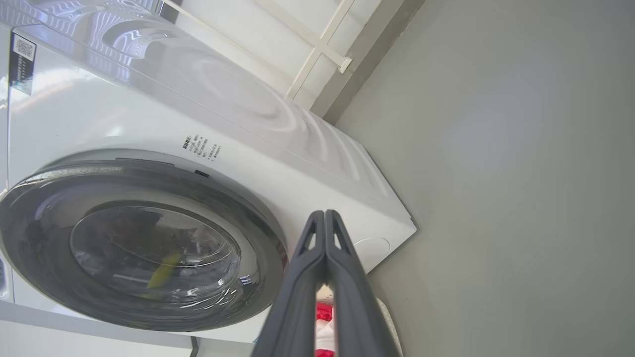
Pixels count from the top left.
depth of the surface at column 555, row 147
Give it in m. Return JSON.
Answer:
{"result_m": 0.36}
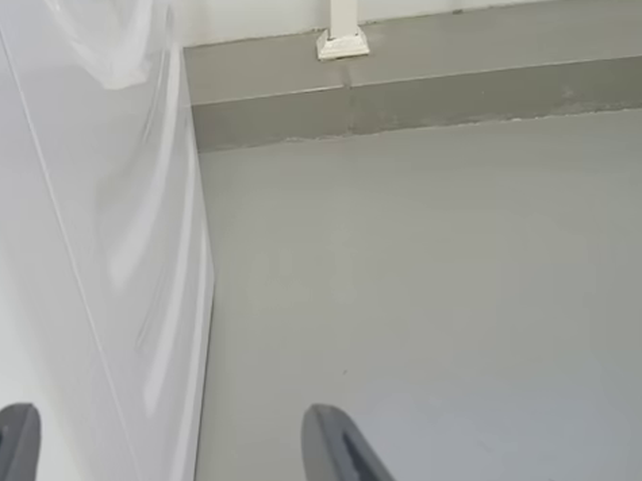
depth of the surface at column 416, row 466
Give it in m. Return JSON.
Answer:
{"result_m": 0.50}
